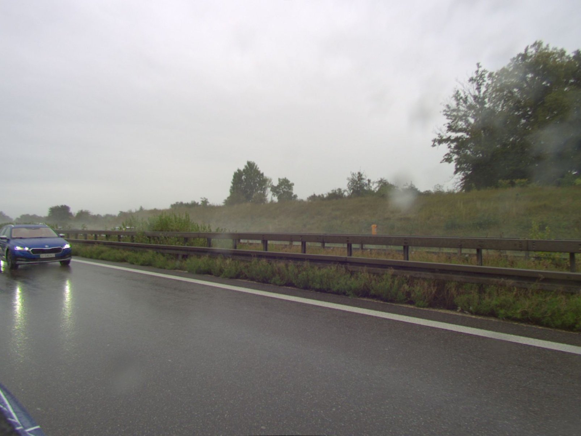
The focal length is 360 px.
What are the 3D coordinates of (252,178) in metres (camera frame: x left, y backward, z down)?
(8.04, -76.30, -8.05)

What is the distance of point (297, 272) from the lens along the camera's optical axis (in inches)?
330

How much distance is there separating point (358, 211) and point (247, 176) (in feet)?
134

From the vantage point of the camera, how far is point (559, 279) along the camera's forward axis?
530 centimetres

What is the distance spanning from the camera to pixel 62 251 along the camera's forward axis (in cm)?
1307

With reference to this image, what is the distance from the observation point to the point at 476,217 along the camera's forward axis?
30.2 meters

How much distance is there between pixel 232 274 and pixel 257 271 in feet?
2.90

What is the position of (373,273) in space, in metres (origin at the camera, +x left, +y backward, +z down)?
(-1.71, -7.44, 1.11)

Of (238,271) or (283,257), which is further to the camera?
(238,271)

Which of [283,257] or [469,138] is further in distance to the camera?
[469,138]

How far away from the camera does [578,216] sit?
25.7m

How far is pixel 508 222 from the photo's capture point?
28302 millimetres

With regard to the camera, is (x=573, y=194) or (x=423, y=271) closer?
(x=423, y=271)

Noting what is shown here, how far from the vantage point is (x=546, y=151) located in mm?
41694

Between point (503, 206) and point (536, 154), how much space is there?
18.8 m

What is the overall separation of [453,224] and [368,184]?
47.2 meters

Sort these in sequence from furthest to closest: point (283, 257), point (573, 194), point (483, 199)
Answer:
1. point (483, 199)
2. point (573, 194)
3. point (283, 257)

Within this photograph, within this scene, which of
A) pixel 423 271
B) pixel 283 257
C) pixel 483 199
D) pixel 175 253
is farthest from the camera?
pixel 483 199

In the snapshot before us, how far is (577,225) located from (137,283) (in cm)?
2796

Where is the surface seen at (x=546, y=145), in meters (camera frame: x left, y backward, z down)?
(-28.86, -40.87, -7.92)

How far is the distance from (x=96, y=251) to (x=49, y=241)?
3.12 metres

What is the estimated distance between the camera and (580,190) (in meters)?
29.5

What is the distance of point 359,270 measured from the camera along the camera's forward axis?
7.49m
